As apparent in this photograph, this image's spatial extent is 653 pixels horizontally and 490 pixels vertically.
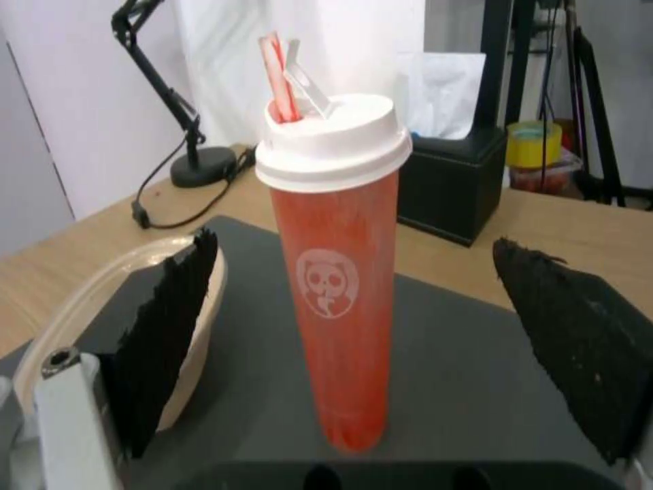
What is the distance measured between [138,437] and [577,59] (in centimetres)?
258.9

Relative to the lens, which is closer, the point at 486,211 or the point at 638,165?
the point at 486,211

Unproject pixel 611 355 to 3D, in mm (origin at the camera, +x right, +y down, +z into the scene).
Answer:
(65, 19, 75)

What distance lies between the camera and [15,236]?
0.86 metres

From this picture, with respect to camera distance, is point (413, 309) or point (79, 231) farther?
point (79, 231)

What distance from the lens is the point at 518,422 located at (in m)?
0.26

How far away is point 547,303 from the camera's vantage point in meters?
0.09

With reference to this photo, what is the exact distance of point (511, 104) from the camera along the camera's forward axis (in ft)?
3.57

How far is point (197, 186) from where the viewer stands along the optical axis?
694 millimetres

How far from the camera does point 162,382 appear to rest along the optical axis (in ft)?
0.28

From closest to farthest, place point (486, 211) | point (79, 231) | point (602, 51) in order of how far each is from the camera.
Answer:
point (486, 211), point (79, 231), point (602, 51)

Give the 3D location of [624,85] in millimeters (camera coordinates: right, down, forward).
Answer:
(1939, -778, 2122)

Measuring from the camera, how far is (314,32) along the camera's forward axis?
0.69 meters

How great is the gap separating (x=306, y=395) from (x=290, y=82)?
19.7 cm

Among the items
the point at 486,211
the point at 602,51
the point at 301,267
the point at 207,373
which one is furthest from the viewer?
the point at 602,51

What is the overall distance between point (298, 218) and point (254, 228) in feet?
1.23

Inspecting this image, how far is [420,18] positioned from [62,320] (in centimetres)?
59.7

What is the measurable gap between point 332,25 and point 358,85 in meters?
0.11

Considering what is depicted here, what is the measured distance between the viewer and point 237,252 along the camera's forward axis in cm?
47.9

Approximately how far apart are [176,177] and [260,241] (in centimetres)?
32.3

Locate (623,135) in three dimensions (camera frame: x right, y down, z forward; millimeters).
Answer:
(2011, -554, 2209)

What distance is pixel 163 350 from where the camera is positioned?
0.277 ft

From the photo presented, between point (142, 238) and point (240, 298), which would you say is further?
point (142, 238)
